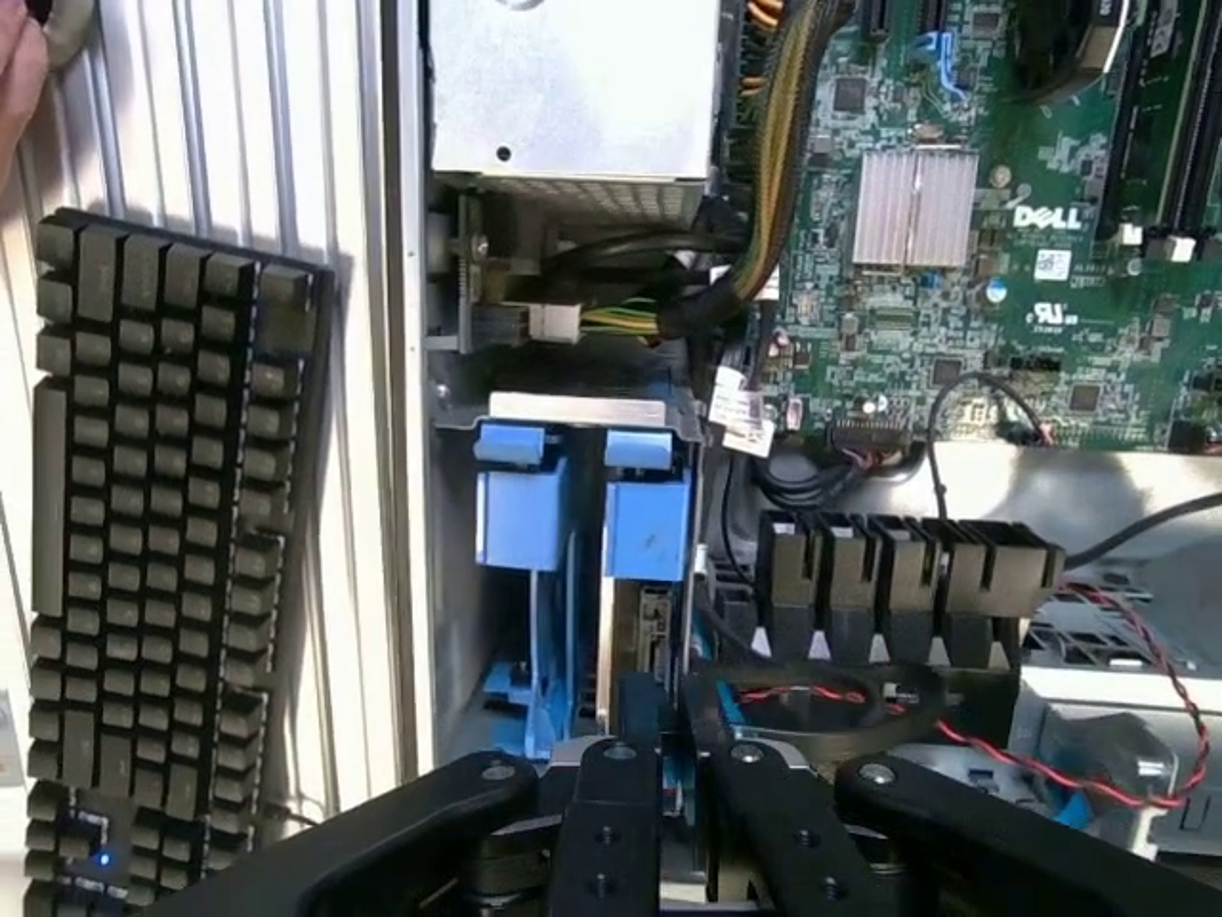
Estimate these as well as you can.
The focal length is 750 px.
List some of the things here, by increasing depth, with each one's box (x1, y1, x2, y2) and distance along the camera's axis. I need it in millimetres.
1. black yellow cable bundle: [657, 0, 855, 338], 215 mm
2. black yellow cable bundle: [582, 298, 657, 338], 251 mm
3. silver heat sink: [852, 149, 980, 269], 294 mm
4. green motherboard: [764, 0, 1222, 453], 302 mm
5. black mechanical keyboard: [25, 210, 334, 915], 331 mm

